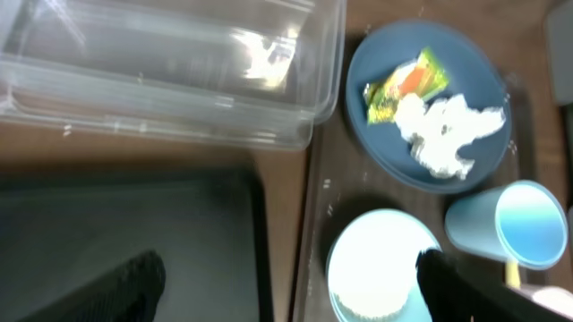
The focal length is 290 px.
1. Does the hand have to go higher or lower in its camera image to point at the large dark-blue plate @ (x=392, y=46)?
I'd say up.
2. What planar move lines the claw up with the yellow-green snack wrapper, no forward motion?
Slide 161 mm to the right and 8 mm up.
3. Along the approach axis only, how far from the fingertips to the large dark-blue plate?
Approximately 306 mm.
